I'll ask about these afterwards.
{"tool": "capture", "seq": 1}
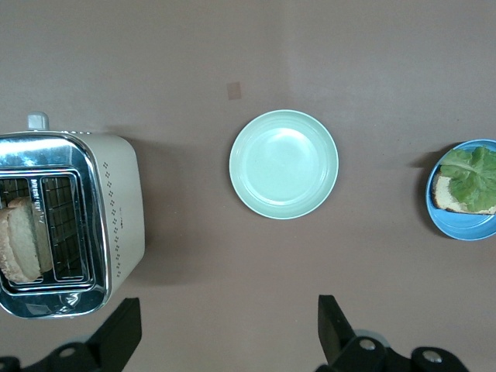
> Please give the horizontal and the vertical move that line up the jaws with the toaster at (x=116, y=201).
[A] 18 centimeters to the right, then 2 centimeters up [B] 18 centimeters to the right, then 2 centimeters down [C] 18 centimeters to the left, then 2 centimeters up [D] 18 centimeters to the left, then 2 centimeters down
[C]
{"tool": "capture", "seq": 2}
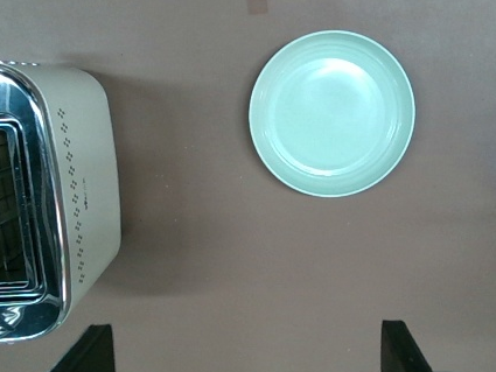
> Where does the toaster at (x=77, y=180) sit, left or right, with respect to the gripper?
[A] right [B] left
[B]
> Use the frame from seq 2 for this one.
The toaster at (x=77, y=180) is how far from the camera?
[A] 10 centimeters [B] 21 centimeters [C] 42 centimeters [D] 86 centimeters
[C]
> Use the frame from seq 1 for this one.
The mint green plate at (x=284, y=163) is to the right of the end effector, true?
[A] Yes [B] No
[A]
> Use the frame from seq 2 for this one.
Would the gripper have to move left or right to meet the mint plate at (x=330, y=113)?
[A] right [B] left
[A]
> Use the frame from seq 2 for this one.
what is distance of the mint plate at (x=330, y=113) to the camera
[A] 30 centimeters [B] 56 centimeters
[B]
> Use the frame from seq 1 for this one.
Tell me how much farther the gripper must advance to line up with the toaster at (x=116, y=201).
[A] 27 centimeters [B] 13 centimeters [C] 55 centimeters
[A]
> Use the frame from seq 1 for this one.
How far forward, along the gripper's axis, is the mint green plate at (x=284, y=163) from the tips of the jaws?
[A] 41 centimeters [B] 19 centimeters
[A]
